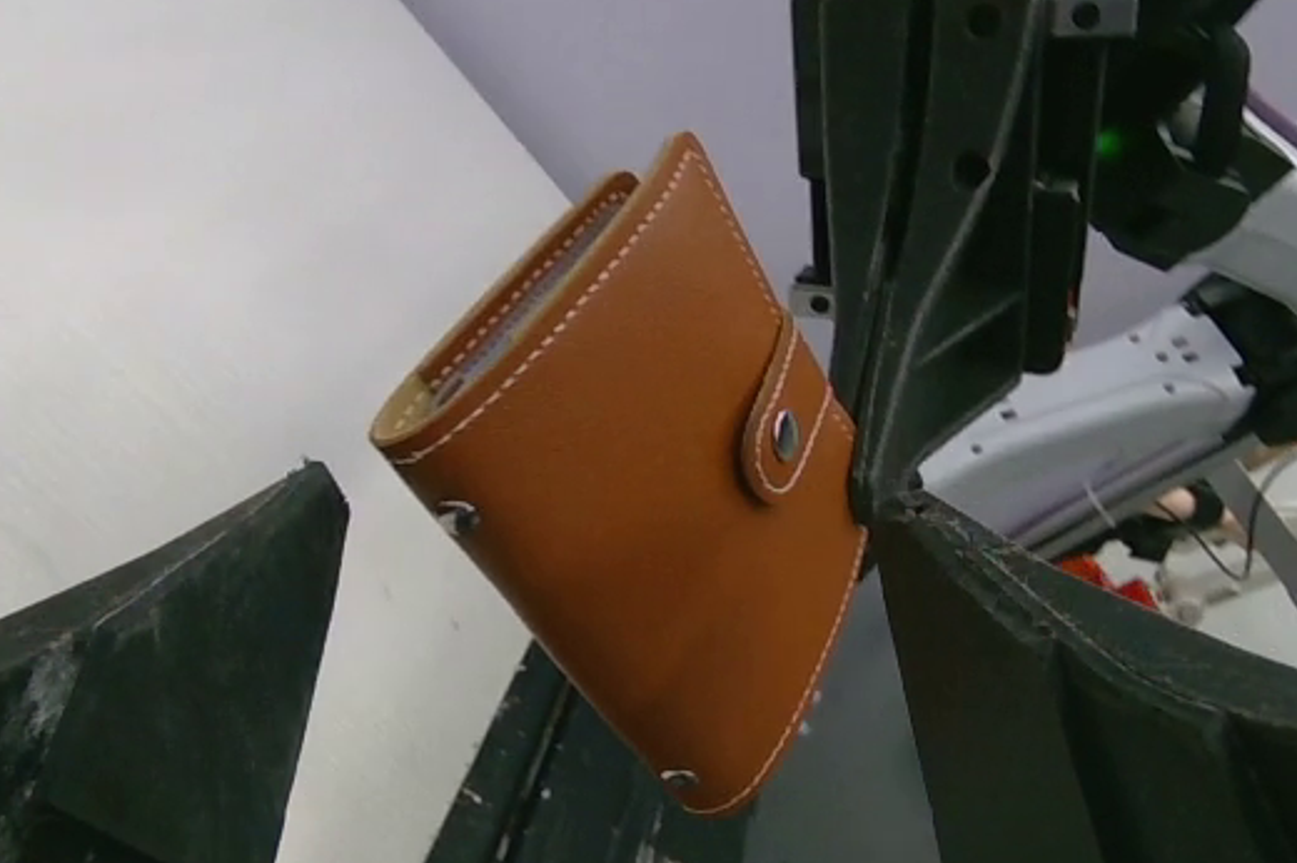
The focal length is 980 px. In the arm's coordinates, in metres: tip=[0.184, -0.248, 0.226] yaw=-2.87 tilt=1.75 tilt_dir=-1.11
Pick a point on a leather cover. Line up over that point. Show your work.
Leather cover: at (629, 437)
Spot straight below the gripper: (588, 531)
Gap right in the picture ~ -0.002 m
Gap up in the picture ~ 0.013 m
Picture right, in the arm's axes = (cos(yaw), sin(yaw)) = (cos(-2.87), sin(-2.87)) = (-0.963, -0.268)
Picture up, in the arm's axes = (-sin(yaw), cos(yaw)) = (0.268, -0.963)
Move = gap right * picture right + gap up * picture up = -0.002 * (-0.963, -0.268) + 0.013 * (0.268, -0.963) = (0.005, -0.012) m
Goal = tip + move = (0.184, -0.248) + (0.005, -0.012) = (0.189, -0.260) m
Length of the move = sqrt(0.005**2 + (-0.012)**2) = 0.013 m
Lined up to begin with (within 0.02 m)? 0.013 < 0.02, so yes
